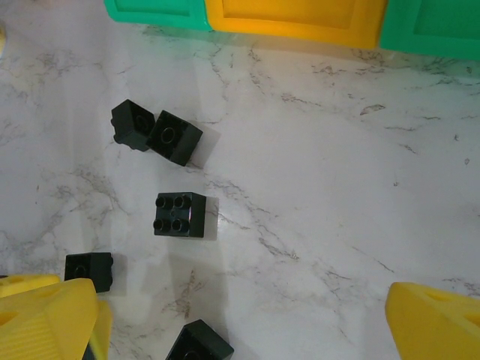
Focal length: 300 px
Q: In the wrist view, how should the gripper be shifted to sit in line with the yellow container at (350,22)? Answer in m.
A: 0.060m to the right, 0.085m up
